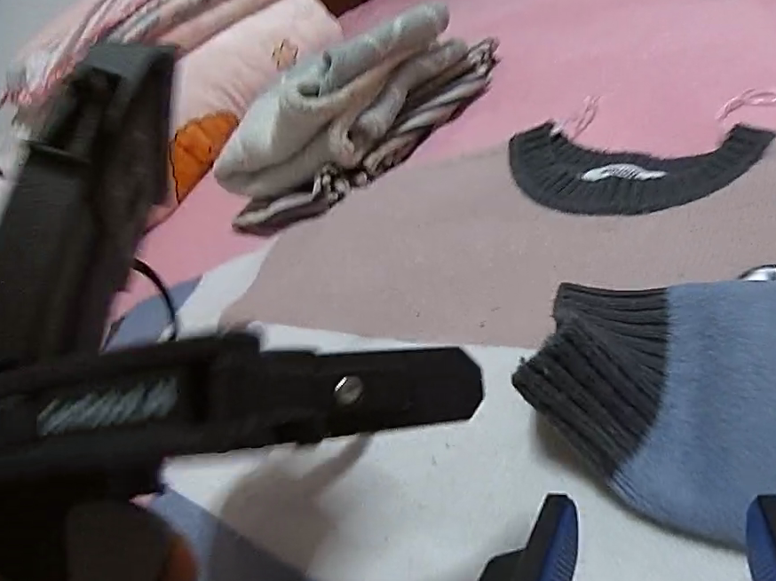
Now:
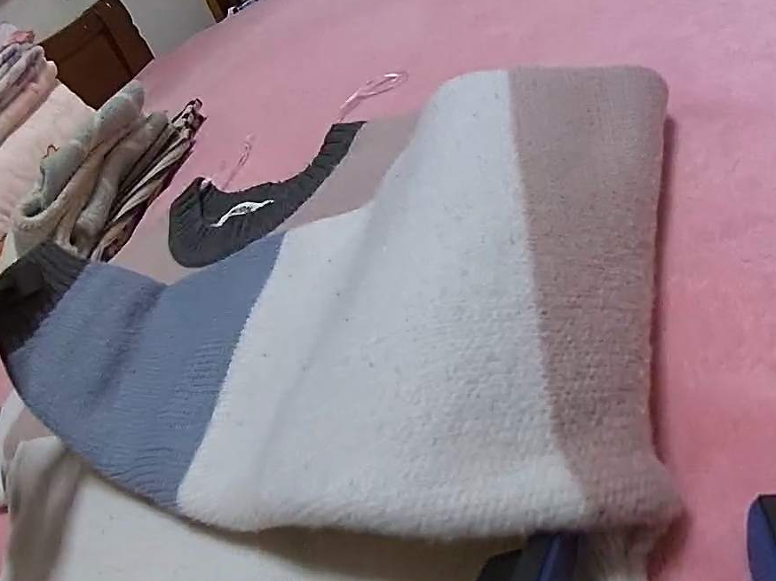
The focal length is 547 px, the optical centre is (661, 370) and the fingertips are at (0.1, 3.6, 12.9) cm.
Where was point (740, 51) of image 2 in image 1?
out of view
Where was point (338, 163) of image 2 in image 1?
[753, 165]
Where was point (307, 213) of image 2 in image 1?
[723, 201]
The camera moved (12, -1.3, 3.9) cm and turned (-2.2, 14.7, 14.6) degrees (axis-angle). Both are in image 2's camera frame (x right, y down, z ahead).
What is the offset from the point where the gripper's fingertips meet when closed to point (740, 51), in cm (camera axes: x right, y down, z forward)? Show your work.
Match in image 1: out of view, so can't triangulate
Estimated depth ≈ 23.8 cm
Right of the camera ≈ 3.9 cm
Down from the camera ≈ -16.0 cm
From the fingertips = (right, down, depth) − fingertips = (3.9, -16.0, 23.8) − (0.1, 3.6, 12.9) = (3.8, -19.6, 10.9) cm
If I closed now, would that point be between the fingertips? no
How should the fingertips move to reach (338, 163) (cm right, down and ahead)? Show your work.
Match in image 1: (753, 165)
Lens distortion: too large to triangulate
Estimated depth ≈ 23.8 cm
Right of the camera ≈ -17.2 cm
Down from the camera ≈ -11.0 cm
From the fingertips = (right, down, depth) − fingertips = (-17.2, -11.0, 23.8) − (0.1, 3.6, 12.9) = (-17.3, -14.6, 10.9) cm
If I closed now, would that point be between the fingertips? no
